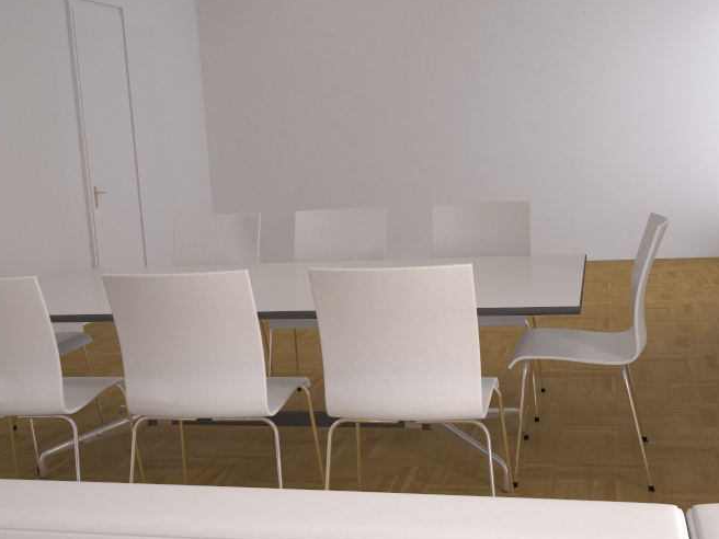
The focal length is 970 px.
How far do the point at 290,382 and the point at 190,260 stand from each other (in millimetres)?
1909

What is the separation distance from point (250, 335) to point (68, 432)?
199 cm

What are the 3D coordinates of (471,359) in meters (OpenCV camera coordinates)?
(0.32, 0.26, 2.80)

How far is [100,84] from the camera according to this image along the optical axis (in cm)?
757

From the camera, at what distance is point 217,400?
9.80ft

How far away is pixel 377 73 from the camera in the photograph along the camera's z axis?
913 centimetres

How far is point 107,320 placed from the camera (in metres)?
3.45

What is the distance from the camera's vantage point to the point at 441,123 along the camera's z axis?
29.7 feet

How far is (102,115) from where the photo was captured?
7.59 m

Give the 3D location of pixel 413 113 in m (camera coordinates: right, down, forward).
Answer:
(0.51, -1.46, 9.10)

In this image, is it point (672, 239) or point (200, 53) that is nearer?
point (672, 239)

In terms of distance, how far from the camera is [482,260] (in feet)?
13.8

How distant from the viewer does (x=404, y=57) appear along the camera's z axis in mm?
9044

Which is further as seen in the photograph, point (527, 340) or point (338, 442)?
point (338, 442)

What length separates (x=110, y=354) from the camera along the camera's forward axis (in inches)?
244

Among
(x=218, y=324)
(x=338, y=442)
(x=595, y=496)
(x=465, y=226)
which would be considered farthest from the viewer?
(x=465, y=226)

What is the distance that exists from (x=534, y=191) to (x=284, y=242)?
8.14 feet

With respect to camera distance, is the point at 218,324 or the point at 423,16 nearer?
the point at 218,324

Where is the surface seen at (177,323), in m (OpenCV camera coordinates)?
(-0.55, 0.16, 2.95)

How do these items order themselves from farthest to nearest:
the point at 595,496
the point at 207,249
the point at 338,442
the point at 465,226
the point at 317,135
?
the point at 317,135 > the point at 207,249 > the point at 465,226 > the point at 338,442 > the point at 595,496

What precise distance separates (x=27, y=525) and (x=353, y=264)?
315 centimetres

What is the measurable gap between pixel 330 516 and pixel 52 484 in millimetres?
419

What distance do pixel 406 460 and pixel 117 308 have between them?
4.67 ft
